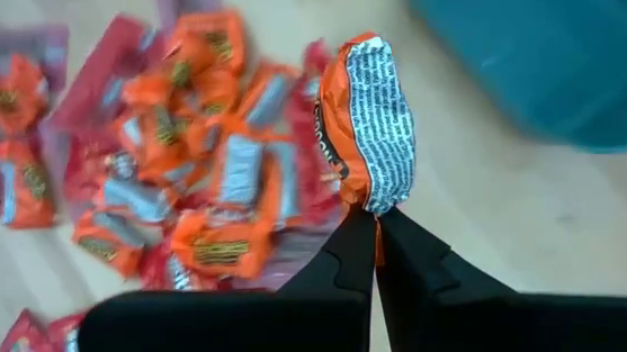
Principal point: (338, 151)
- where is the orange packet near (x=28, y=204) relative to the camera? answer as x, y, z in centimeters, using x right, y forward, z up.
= -25.3, 29.3, -4.2
